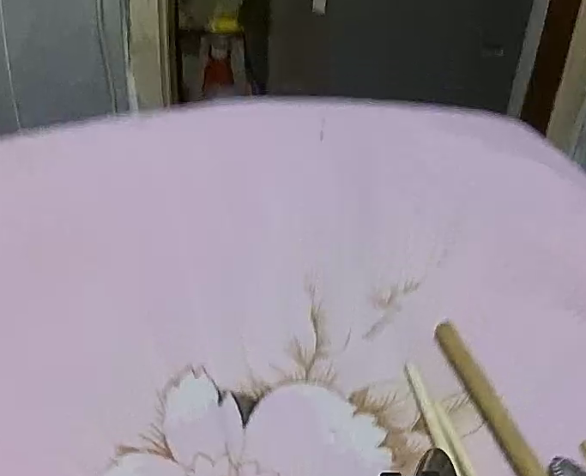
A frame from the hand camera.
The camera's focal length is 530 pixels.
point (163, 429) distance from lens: 166 mm
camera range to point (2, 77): 598 mm
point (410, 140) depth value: 344 mm
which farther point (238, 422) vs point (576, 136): Point (576, 136)
